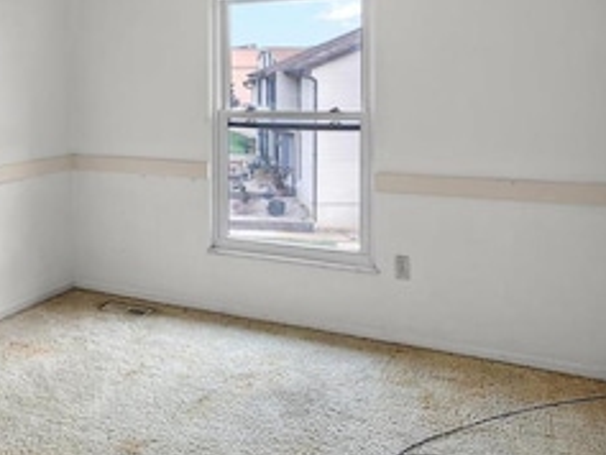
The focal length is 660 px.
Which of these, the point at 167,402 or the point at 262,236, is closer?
the point at 167,402

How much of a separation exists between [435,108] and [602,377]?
1394mm

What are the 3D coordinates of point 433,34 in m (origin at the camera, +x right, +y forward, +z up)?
(0.63, 3.36, 0.99)

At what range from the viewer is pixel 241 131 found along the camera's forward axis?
154 inches

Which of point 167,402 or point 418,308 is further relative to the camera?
point 418,308

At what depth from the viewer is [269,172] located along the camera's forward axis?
155 inches

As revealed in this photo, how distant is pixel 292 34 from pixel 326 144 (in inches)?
25.8

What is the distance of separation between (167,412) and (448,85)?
204cm

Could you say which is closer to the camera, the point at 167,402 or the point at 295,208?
the point at 167,402

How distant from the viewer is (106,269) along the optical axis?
421cm

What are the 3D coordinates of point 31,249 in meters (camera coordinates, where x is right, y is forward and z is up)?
(-1.66, 3.85, -0.13)

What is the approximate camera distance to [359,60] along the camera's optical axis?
3578 mm

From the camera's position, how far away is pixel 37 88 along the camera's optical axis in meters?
3.71

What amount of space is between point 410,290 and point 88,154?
2.11m

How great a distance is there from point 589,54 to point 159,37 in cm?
226

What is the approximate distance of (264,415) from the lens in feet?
9.35

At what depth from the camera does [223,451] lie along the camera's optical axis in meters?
2.56

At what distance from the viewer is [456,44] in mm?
3339

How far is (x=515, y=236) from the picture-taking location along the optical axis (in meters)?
3.43

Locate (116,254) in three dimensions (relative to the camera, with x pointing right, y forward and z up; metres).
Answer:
(-1.22, 4.16, -0.16)

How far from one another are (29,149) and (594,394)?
309 cm
